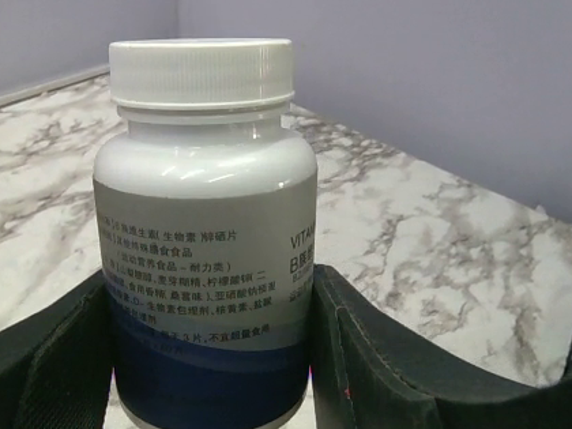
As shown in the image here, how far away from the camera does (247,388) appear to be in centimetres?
11.4

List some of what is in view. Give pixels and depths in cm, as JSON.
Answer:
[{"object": "pill bottle", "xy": [204, 247], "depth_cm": 10.1}]

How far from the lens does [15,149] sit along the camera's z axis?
23.90 inches

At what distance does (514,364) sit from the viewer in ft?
1.619

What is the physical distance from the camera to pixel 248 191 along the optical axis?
100mm

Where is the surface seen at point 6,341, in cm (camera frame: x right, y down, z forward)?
(-4.8, 2.2, 8.8)

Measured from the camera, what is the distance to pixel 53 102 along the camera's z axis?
0.711 metres

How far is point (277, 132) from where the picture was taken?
4.31 inches

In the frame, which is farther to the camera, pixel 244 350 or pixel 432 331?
pixel 432 331

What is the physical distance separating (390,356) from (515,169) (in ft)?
2.431

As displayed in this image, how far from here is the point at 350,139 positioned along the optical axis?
0.787 meters

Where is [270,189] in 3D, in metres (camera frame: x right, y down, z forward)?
(-0.003, -0.005, 0.102)

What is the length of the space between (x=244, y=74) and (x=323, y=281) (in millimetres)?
55

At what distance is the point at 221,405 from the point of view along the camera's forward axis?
0.114m

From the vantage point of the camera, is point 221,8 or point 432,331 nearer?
point 432,331

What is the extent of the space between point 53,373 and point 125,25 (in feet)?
2.862

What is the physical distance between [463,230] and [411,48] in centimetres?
27.7

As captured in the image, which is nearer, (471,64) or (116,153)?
(116,153)
